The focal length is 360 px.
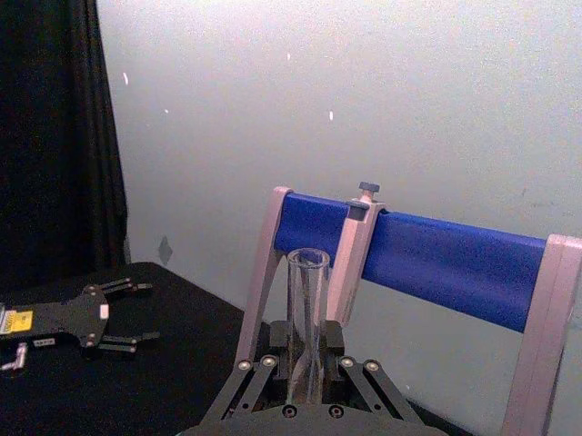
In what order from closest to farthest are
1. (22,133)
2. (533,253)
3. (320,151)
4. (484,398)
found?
(533,253)
(484,398)
(320,151)
(22,133)

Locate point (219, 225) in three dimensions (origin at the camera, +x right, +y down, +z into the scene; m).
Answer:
(-0.136, 0.015, 0.704)

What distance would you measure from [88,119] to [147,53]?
0.833 ft

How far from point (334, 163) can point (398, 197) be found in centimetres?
10.5

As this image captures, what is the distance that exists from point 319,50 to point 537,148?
0.29 meters

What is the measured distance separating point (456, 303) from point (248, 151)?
1.402 feet

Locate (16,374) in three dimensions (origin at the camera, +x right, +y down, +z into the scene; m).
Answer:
(-0.258, 0.149, 0.336)

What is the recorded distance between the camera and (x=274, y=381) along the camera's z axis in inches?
5.16

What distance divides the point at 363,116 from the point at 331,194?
0.379 feet

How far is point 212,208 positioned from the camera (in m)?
0.71

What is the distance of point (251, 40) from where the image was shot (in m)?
0.56

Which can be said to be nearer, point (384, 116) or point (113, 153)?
point (384, 116)

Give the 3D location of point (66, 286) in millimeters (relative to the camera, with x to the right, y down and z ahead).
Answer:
(-472, 145, 754)

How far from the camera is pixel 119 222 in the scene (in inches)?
38.35

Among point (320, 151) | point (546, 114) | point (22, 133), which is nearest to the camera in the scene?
point (546, 114)

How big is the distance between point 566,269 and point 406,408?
0.622 feet

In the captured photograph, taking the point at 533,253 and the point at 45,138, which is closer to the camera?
the point at 533,253

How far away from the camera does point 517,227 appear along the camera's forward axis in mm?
356

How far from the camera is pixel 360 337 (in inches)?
20.05

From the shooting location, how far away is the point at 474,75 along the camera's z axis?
1.186 ft

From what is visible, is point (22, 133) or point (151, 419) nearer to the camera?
point (151, 419)

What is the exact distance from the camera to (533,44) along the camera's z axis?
0.33 m

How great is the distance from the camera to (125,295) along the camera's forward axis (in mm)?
443
